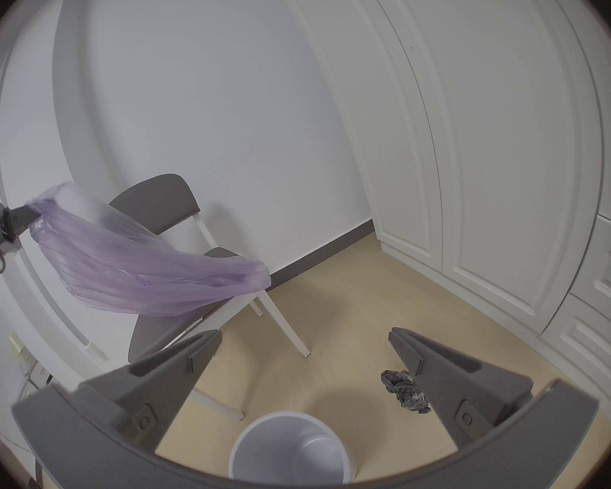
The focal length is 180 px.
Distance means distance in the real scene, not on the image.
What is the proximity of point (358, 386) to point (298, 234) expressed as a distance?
29.91 inches

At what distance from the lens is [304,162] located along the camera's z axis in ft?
2.90

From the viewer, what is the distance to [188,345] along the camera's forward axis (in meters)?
0.07

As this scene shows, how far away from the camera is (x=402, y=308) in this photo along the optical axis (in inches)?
25.01

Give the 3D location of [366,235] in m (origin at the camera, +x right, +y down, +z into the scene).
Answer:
(0.397, -0.060, 1.157)

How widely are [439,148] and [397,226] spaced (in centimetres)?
39.7

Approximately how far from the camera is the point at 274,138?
0.80 metres

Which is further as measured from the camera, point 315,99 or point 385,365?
point 315,99

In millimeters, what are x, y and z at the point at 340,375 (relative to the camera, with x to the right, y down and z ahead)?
(115, 428, 515)

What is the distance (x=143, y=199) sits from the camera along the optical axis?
1.682 ft

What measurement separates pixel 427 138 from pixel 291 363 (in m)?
0.85

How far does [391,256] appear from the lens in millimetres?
906

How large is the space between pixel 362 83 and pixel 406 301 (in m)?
0.80

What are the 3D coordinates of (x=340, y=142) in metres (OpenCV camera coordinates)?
(0.190, -0.553, 0.906)

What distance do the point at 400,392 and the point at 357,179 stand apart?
1.00m

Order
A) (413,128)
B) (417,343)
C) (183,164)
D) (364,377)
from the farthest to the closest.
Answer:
(183,164)
(364,377)
(413,128)
(417,343)

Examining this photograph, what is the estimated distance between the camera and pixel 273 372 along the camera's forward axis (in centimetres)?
60.3

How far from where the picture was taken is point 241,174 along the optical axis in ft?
2.66

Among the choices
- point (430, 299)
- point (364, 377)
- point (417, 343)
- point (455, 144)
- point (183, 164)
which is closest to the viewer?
point (417, 343)

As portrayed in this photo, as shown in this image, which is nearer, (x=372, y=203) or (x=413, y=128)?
(x=413, y=128)

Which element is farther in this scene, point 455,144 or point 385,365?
point 385,365

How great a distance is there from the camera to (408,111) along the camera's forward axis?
0.39m

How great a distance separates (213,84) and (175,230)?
731mm
